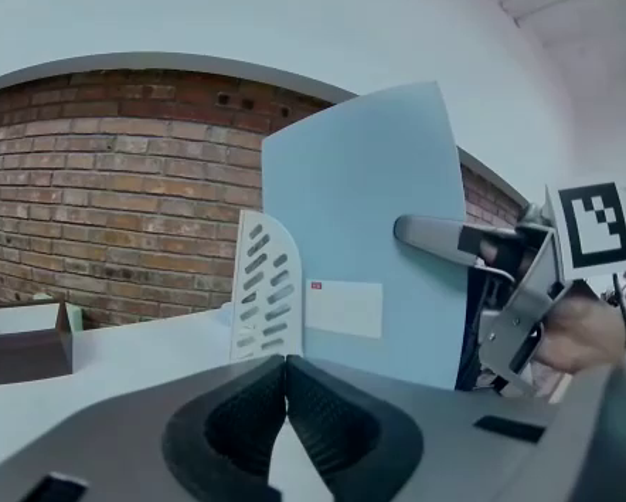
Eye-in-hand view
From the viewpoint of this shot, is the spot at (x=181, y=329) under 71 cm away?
Yes

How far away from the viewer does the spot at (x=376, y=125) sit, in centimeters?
Around 20.2 cm

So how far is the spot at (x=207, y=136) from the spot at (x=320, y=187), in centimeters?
Around 51.0 cm

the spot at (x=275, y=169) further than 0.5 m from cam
No

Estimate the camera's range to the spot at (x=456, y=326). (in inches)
Around 6.7 in

